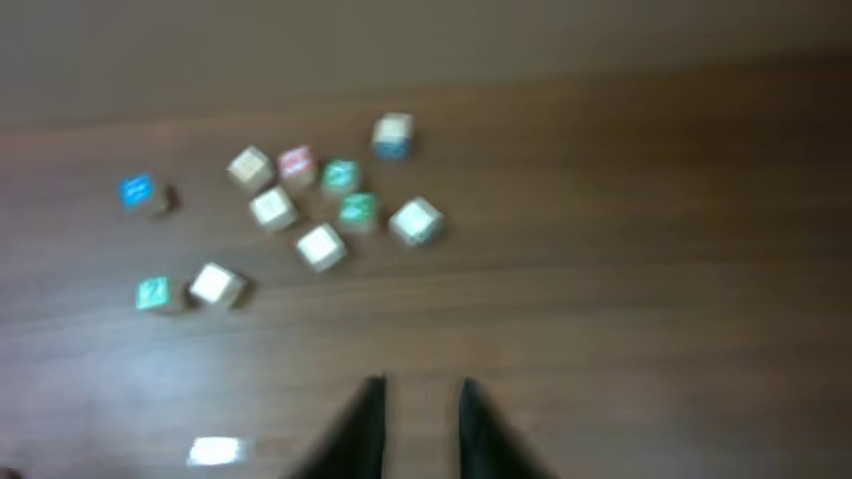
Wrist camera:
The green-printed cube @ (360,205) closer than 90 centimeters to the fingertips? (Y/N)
Y
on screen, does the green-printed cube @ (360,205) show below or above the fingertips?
above
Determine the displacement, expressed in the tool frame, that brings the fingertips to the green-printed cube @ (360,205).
left: 6.6 centimeters, down: 8.2 centimeters, forward: 34.3 centimeters
